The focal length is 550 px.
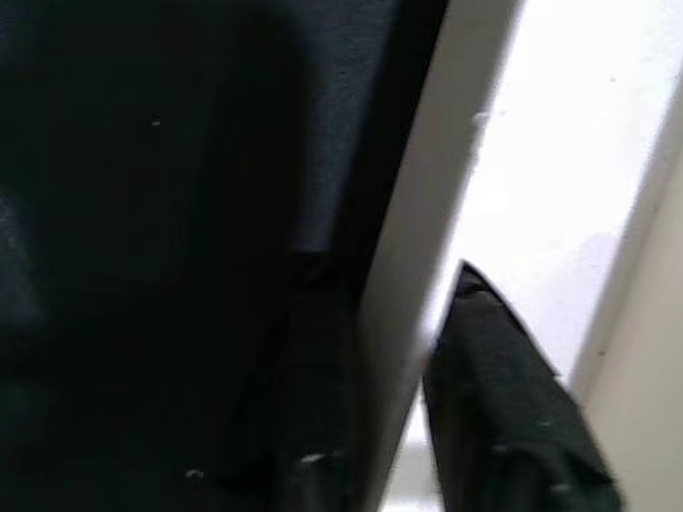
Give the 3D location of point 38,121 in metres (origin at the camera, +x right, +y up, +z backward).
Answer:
(-0.051, 0.023, -0.089)

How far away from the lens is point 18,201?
93 mm

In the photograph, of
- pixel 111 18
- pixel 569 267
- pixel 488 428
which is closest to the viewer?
pixel 488 428

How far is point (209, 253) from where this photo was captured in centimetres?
9.9

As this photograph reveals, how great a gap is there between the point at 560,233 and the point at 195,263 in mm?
78

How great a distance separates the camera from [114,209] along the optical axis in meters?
0.095

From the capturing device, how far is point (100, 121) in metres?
0.090

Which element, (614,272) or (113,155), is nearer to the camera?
(113,155)

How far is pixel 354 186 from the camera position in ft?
0.324

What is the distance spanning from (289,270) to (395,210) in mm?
23

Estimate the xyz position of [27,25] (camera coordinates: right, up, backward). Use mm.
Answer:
(-51, 37, -85)

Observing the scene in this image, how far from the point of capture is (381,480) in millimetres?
76

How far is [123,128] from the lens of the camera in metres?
0.091

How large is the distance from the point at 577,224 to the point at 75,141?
0.340 ft

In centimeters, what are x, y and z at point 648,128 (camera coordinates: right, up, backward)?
(6.7, 2.8, -11.8)

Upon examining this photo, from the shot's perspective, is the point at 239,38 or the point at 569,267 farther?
the point at 569,267

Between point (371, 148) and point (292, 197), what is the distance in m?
0.017

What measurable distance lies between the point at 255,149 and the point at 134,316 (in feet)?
0.126

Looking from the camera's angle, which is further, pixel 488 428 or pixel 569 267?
pixel 569 267

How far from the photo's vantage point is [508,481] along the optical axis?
6.2 cm

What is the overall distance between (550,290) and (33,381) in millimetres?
109

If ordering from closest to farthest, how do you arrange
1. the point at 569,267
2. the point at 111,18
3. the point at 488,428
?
1. the point at 488,428
2. the point at 111,18
3. the point at 569,267

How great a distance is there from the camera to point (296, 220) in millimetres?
99
